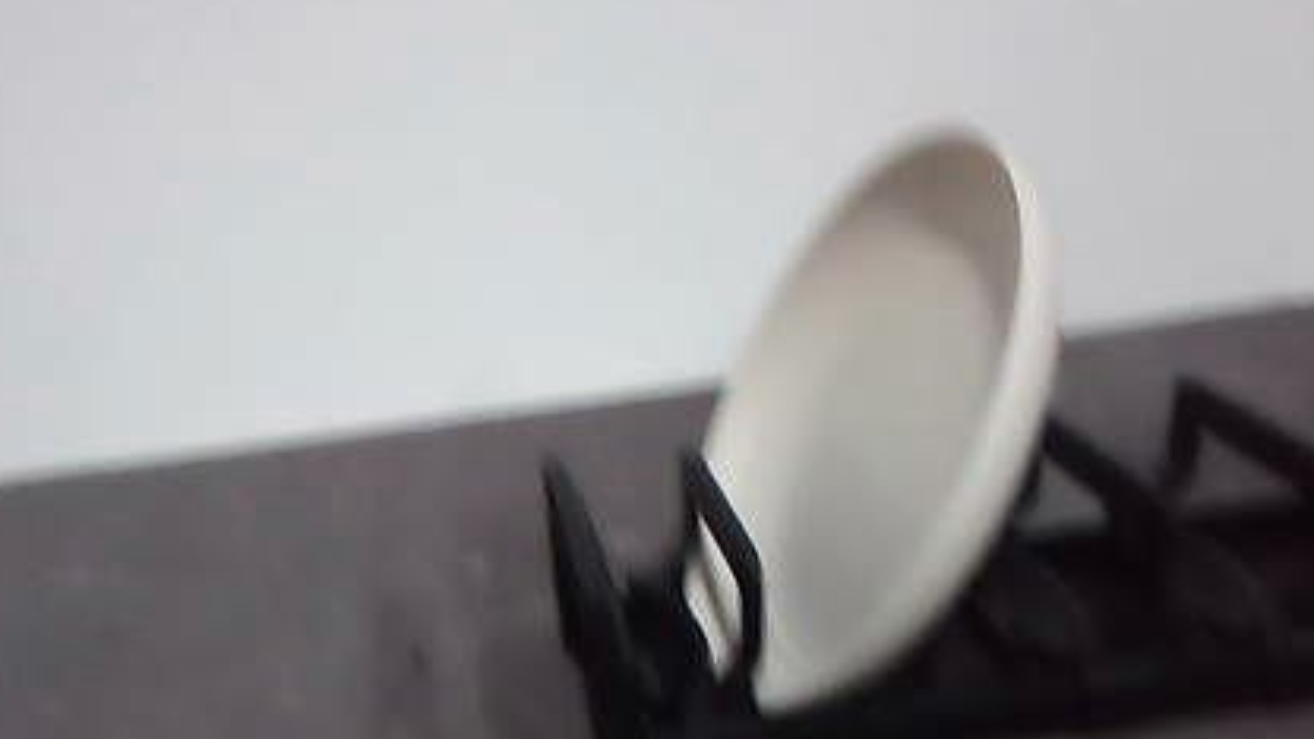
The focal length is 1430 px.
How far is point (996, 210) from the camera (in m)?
0.44
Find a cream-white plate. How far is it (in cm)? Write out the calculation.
Location: (889, 427)
Endpoints: (762, 712), (989, 143)
Apparent size = √((989 - 762)² + (712 - 143)²) = 613 px
Physical size ≈ 18.7 cm
Distance from the camera = focal length × physical size / apparent size = 1430 × 18.7 / 613 = 43.6 cm
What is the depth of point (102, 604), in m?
0.64
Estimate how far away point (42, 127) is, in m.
0.73
